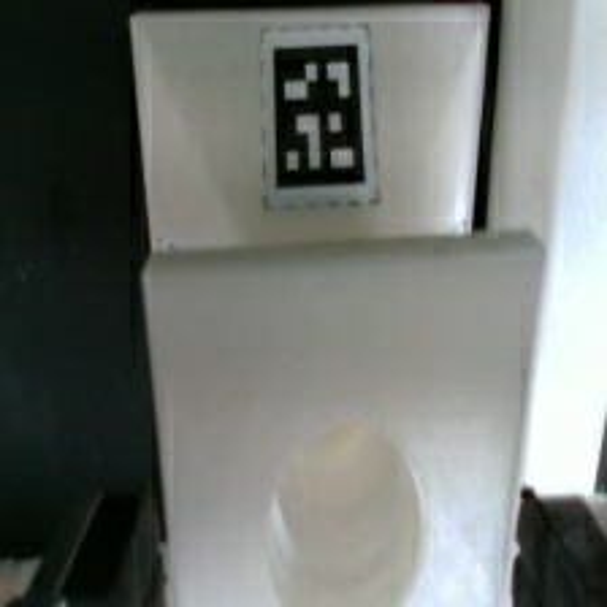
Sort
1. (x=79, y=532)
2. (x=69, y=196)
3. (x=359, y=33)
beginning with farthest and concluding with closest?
(x=69, y=196) → (x=359, y=33) → (x=79, y=532)

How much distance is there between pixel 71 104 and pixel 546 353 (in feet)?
0.407

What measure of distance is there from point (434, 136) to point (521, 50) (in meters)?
0.027

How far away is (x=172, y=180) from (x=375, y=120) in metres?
0.047

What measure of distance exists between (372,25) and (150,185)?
0.057 m

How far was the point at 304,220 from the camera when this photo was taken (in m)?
0.099

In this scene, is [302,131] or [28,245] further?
[28,245]

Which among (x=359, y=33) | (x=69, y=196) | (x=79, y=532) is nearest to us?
(x=79, y=532)

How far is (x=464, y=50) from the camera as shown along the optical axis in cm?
10.2

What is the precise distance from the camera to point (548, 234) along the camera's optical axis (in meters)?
0.098

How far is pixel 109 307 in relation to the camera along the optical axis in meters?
0.124

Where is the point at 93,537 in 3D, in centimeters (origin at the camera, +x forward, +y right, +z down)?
(7.3, -3.6, 2.3)

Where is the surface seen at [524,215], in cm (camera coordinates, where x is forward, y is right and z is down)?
(10.7, 5.4, -1.2)

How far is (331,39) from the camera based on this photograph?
95 mm

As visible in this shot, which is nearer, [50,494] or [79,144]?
[79,144]

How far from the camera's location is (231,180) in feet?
0.320

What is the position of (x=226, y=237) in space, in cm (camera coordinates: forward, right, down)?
(9.9, -1.9, -0.8)

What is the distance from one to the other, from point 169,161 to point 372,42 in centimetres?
4.8

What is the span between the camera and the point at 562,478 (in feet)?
0.368

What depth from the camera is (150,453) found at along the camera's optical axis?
0.444 feet

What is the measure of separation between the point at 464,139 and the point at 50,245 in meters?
0.111

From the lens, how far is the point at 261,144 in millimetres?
97

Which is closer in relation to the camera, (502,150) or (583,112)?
(583,112)
